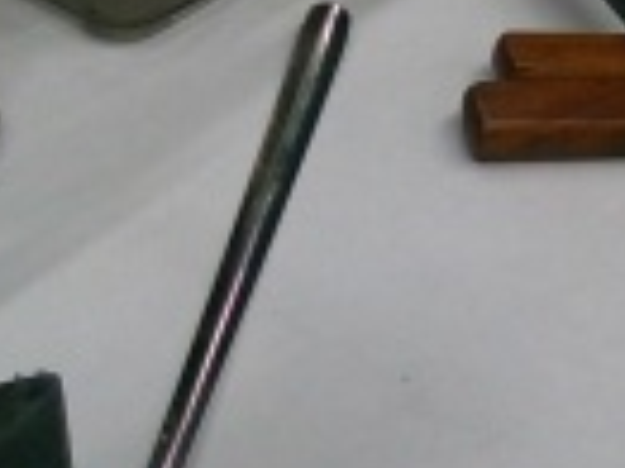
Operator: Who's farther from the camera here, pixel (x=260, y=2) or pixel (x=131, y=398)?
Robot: pixel (x=260, y=2)
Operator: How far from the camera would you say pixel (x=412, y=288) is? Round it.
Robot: 19 centimeters
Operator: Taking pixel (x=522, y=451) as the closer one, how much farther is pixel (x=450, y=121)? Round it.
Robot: 6 centimeters
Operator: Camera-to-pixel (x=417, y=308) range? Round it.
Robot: 18 centimeters
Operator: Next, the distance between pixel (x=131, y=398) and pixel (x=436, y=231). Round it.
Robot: 6 centimeters
